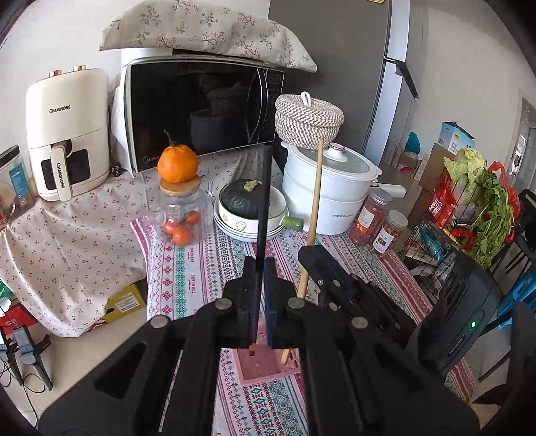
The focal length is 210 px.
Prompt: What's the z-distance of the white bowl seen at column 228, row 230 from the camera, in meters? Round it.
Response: Seen from the camera, the white bowl seen at column 228, row 230 lies at a depth of 0.42 m.

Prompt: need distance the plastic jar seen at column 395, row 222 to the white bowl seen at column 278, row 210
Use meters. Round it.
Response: Between the plastic jar seen at column 395, row 222 and the white bowl seen at column 278, row 210, the distance is 0.27 m.

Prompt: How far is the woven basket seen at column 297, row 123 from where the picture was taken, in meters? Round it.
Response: Seen from the camera, the woven basket seen at column 297, row 123 lies at a depth of 0.41 m.

